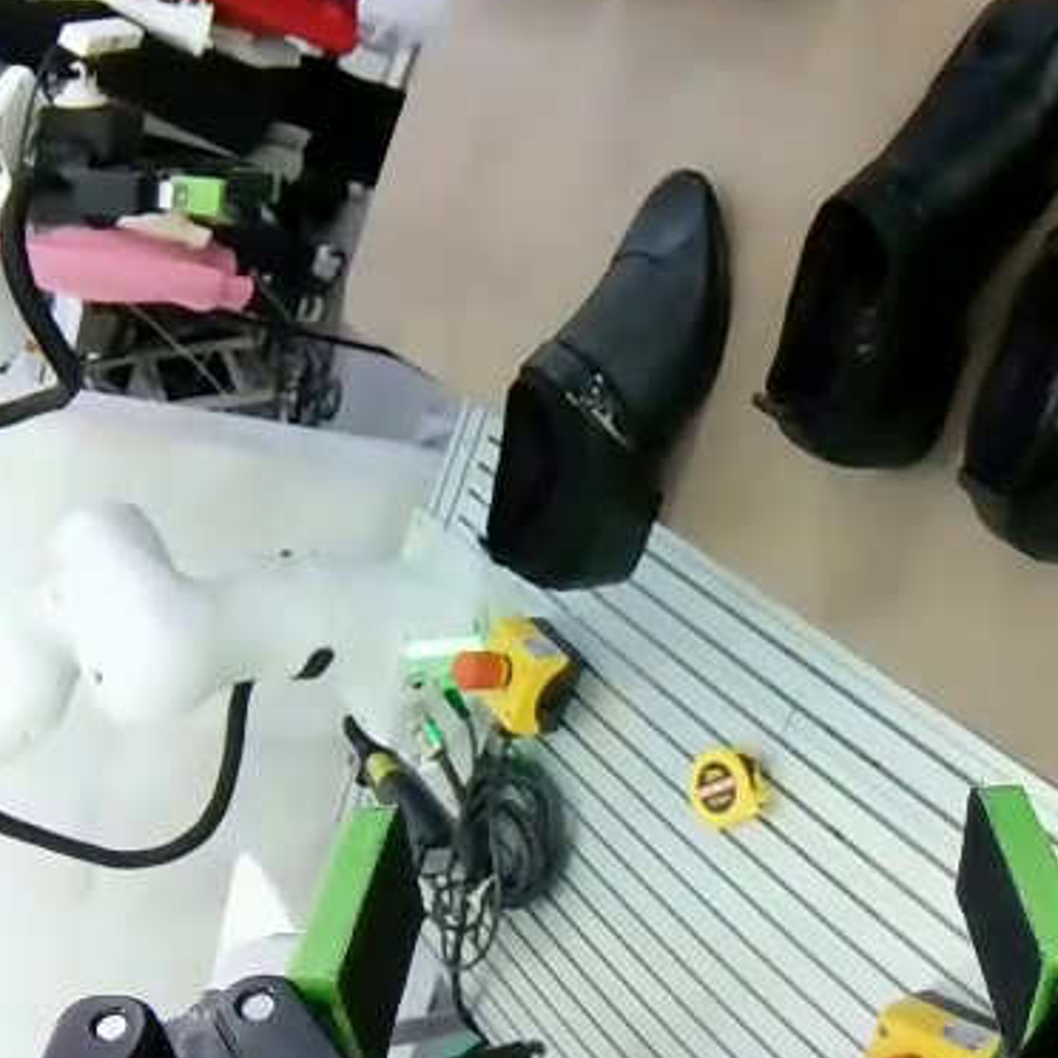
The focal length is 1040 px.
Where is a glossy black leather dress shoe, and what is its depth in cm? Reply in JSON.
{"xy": [610, 391], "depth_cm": 60.4}
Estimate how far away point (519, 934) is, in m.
0.94
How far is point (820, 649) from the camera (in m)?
0.73
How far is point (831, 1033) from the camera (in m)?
0.69
